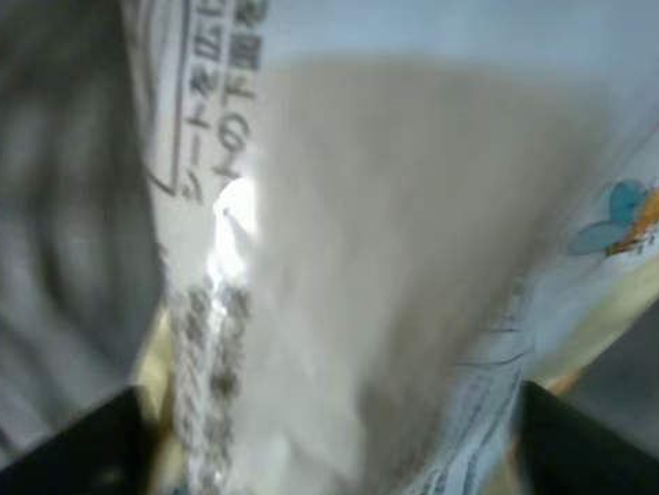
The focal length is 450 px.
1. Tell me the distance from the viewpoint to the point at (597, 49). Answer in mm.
96 millimetres.
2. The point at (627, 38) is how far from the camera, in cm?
9.5 centimetres.
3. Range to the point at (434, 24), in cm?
9.7 centimetres.
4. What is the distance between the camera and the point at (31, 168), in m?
0.115 metres.
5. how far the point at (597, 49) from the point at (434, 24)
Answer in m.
0.036 metres.
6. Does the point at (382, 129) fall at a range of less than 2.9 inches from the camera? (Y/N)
N.
